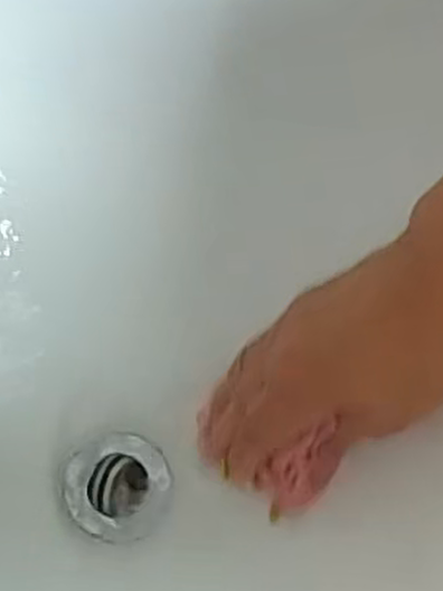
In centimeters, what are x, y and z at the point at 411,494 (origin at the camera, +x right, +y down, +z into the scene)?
(10.2, 10.7, 46.5)

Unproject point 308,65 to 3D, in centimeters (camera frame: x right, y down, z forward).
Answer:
(5.2, -13.8, 50.3)

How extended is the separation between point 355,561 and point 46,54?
1.111 ft

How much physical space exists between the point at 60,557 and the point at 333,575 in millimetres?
144

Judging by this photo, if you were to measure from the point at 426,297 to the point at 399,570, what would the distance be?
0.17m

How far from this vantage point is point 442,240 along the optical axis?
0.36m

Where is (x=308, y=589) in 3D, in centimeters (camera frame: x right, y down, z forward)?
(4.5, 15.4, 45.5)

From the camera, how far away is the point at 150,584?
449 millimetres

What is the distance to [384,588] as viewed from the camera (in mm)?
454

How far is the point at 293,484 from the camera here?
0.42 m

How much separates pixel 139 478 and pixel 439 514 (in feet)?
0.54

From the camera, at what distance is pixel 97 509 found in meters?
0.46

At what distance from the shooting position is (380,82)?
19.59 inches

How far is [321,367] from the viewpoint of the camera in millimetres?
390

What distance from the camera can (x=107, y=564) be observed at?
0.45m

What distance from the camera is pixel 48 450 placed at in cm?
47.0
